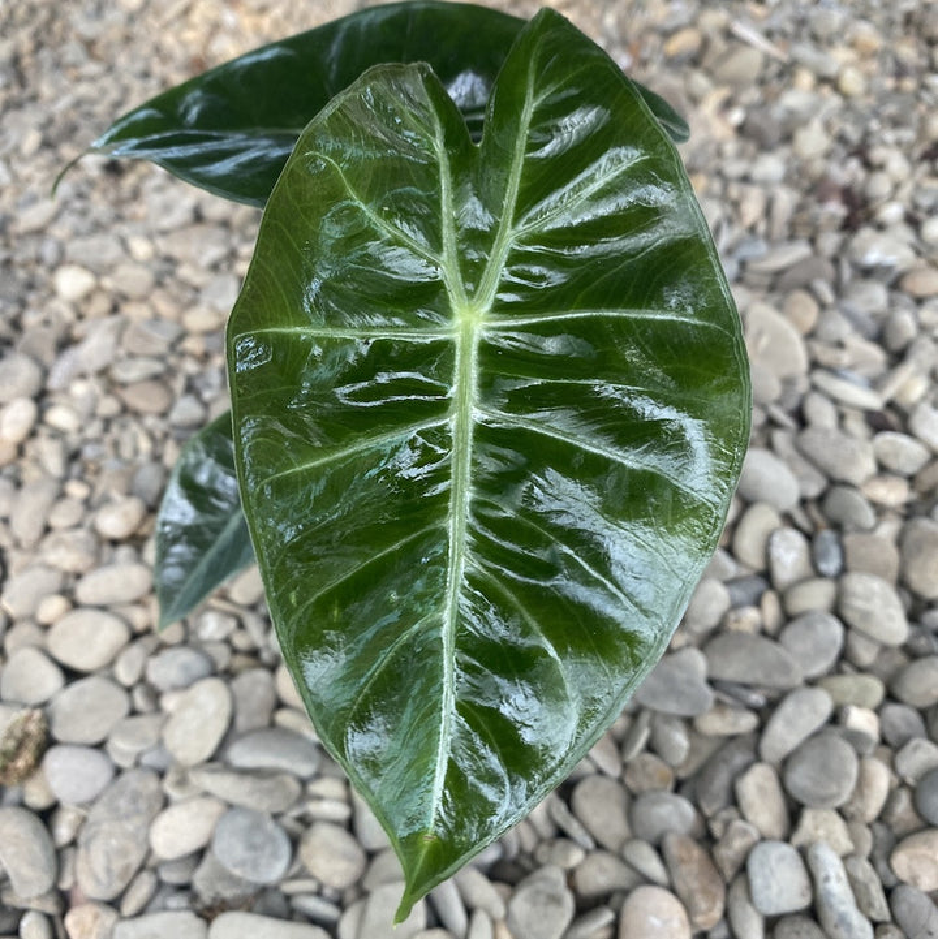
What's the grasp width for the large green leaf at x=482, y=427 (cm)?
About 11.6 centimetres.
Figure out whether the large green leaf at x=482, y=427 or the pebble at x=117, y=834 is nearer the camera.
The large green leaf.
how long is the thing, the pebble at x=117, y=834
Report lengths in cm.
About 4.3 centimetres.
